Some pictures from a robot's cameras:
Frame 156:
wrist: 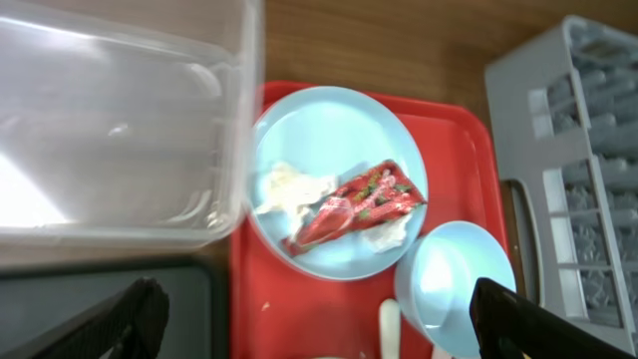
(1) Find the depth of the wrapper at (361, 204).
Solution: 29.6 centimetres
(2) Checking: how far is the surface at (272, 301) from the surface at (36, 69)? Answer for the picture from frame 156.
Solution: 27.1 centimetres
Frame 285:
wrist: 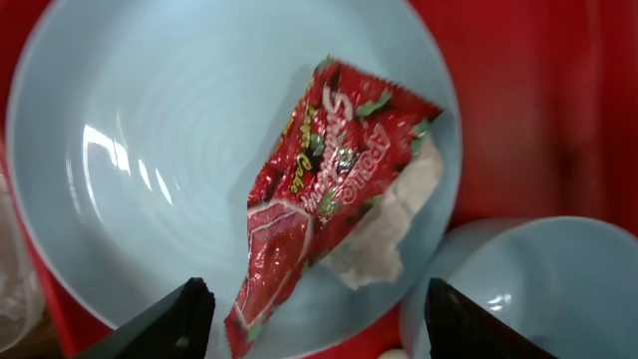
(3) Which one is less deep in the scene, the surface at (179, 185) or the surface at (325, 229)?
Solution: the surface at (325, 229)
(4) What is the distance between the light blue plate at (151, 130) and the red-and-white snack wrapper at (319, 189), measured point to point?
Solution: 8.3 centimetres
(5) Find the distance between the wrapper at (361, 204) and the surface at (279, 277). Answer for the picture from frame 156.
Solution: 9.8 centimetres
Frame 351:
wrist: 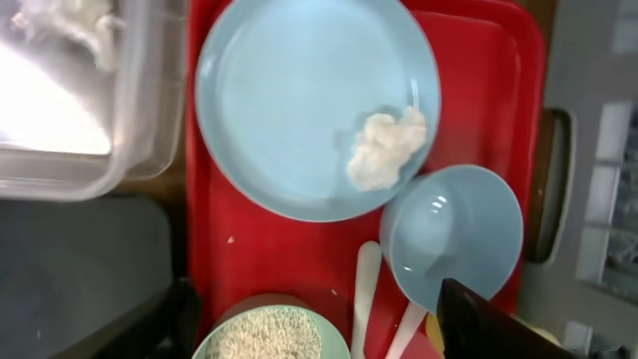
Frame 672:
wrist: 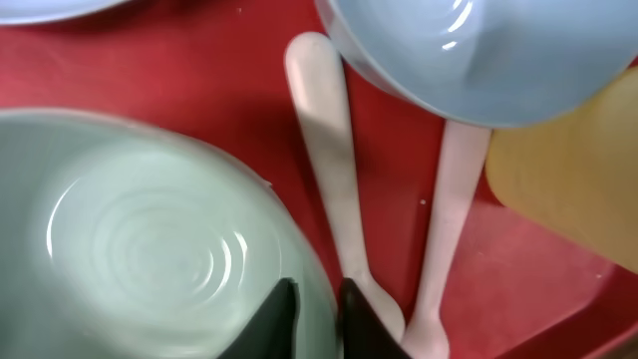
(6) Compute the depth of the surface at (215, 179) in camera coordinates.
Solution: 11.8 centimetres
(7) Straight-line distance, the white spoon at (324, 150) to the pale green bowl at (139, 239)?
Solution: 7.7 centimetres
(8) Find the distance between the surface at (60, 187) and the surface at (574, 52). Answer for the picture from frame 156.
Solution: 54.6 centimetres
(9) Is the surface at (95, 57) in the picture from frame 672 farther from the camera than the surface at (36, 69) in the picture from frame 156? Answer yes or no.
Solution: no
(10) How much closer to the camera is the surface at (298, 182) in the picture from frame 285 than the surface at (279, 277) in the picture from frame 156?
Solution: 15.5 centimetres
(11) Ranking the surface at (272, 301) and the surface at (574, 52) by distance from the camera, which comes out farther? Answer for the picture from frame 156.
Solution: the surface at (574, 52)
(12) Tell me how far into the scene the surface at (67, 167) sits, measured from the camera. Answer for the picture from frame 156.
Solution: 25.0 centimetres
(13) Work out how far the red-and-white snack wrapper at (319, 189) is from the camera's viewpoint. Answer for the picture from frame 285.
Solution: 12.8 centimetres
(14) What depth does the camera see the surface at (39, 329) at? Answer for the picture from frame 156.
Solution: 22.3 centimetres
